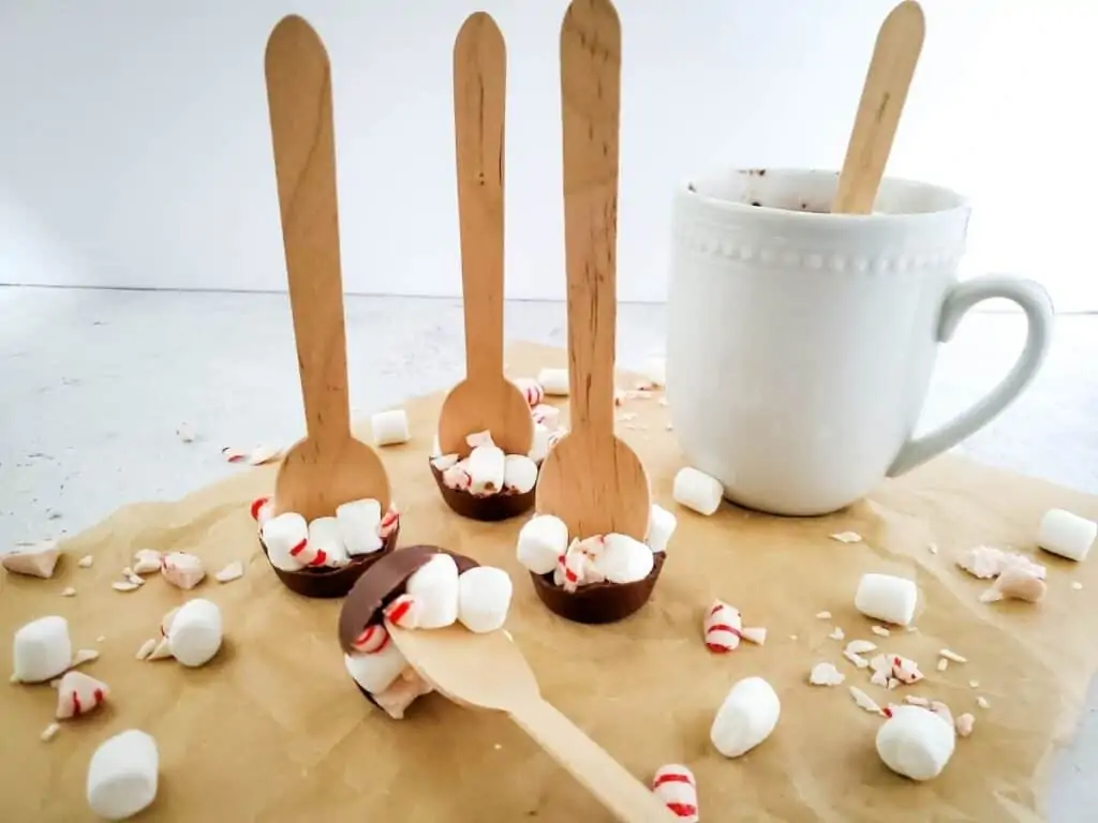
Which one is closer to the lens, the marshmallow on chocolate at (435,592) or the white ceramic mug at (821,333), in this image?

marshmallow on chocolate

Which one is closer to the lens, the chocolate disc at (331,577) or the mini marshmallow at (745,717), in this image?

mini marshmallow

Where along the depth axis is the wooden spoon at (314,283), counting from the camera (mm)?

316

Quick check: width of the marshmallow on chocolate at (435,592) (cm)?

1.2

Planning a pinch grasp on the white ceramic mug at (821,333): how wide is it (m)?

0.094

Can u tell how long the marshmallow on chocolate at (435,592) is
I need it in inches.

0.7

